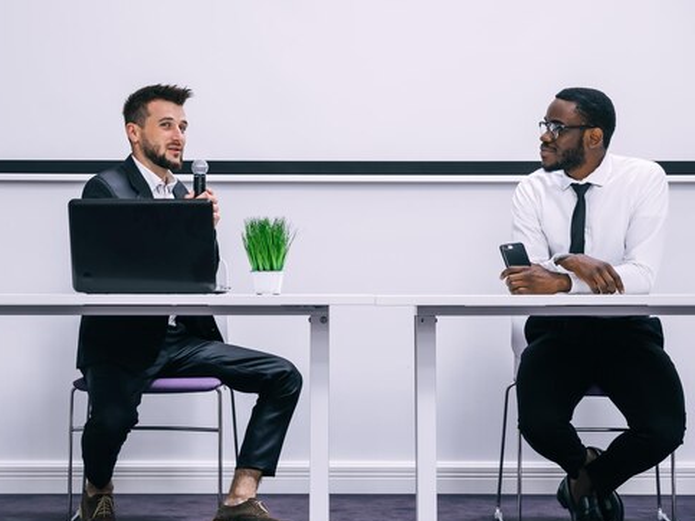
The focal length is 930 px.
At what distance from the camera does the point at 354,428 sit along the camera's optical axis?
3484 mm

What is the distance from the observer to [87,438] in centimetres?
263

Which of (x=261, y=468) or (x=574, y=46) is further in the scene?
(x=574, y=46)

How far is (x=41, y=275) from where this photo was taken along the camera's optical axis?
11.3 ft

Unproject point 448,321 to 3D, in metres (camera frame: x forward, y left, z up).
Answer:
(3.52, -0.38, -0.23)

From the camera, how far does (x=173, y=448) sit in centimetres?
346

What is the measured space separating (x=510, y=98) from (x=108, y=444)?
6.33ft

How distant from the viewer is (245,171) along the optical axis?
3.45m

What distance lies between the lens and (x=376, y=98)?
348 centimetres

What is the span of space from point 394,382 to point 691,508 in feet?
3.67

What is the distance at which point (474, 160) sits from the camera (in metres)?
3.50

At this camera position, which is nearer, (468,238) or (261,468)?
(261,468)

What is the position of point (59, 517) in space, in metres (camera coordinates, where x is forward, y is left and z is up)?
(3.03, 0.95, -0.85)

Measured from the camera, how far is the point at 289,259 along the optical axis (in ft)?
11.4

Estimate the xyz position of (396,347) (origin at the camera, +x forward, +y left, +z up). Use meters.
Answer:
(3.49, -0.18, -0.33)

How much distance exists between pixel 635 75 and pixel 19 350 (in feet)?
8.33

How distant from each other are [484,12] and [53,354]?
207 cm

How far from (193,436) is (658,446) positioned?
5.48 feet

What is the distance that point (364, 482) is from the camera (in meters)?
3.46

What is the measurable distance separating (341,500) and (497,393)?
27.9 inches
